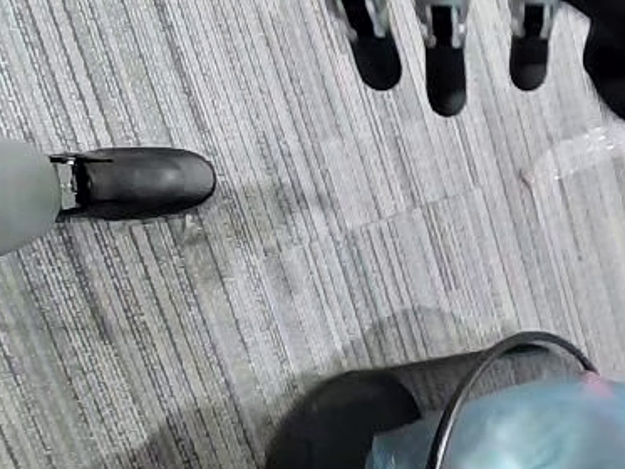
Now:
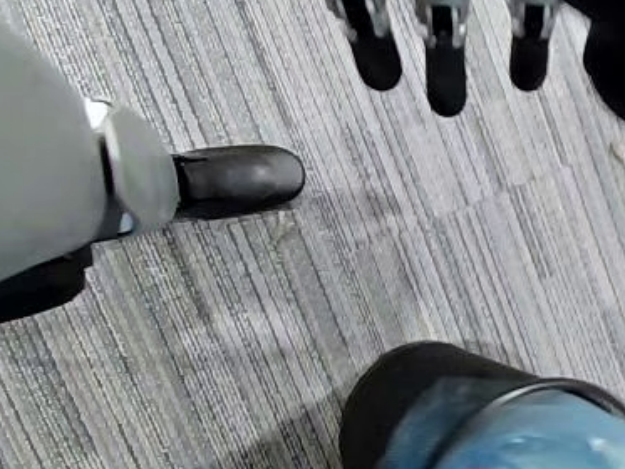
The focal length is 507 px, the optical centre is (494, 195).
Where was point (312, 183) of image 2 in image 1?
[223, 189]
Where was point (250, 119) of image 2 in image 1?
[161, 122]
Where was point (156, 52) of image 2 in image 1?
[66, 47]
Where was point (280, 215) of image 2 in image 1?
[187, 219]
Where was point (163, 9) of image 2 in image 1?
[77, 4]
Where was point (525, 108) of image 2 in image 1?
[442, 130]
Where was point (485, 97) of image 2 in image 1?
[404, 118]
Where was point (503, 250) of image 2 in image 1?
[412, 263]
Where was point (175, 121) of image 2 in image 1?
[80, 118]
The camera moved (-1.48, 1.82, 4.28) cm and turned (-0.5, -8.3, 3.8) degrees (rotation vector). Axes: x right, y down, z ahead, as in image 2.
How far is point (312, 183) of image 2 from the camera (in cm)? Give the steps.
Match in image 1: (223, 189)
Lens distortion: small
With the camera's turn undone = (223, 189) rotated by (0.5, 8.3, -3.8) degrees = (311, 200)
Disparity in y = 200 − 183 = 17 px
Pixels from centre = 200 − 195 = 5 px
Depth = (focal length × move down − pixels from centre × move ahead) ÷ disparity = (507 × 1.82 − 5 × 4.28) ÷ 17 = (922.74 − 21.4) ÷ 17 = 901.34 ÷ 17 = 53.0 cm
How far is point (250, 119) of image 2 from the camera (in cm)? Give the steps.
Match in image 1: (161, 122)
Lens distortion: small
With the camera's turn undone = (161, 122) rotated by (0.5, 8.3, -3.8) degrees = (254, 142)
Disparity in y = 142 − 119 = 23 px
Pixels from centre = 142 − 195 = -53 px
Depth = (focal length × move down − pixels from centre × move ahead) ÷ disparity = (507 × 1.82 − (-53) × 4.28) ÷ 23 = (922.74 − (-226.84)) ÷ 23 = 1149.58 ÷ 23 = 50.0 cm
